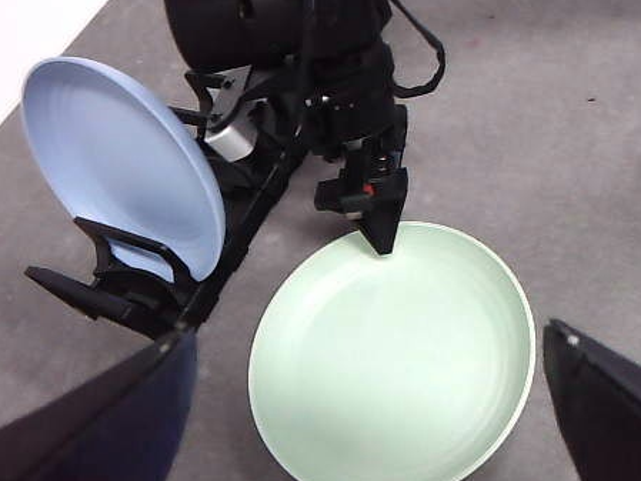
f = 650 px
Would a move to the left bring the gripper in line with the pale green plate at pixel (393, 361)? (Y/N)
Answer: N
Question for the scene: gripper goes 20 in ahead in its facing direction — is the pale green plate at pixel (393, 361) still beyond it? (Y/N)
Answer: N
